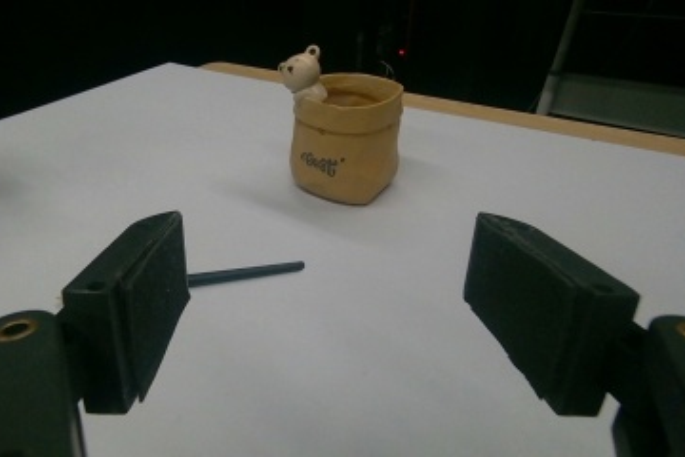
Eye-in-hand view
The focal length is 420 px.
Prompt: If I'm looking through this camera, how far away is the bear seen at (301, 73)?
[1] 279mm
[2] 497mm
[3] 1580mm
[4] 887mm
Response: [1] 279mm

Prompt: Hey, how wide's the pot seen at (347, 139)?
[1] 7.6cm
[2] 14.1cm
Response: [1] 7.6cm

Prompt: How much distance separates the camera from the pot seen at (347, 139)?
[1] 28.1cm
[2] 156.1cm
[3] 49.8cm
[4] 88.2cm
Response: [1] 28.1cm

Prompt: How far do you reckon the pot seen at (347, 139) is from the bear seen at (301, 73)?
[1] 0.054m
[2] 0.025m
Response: [1] 0.054m

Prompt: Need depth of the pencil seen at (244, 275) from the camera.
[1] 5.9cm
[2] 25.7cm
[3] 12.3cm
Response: [2] 25.7cm

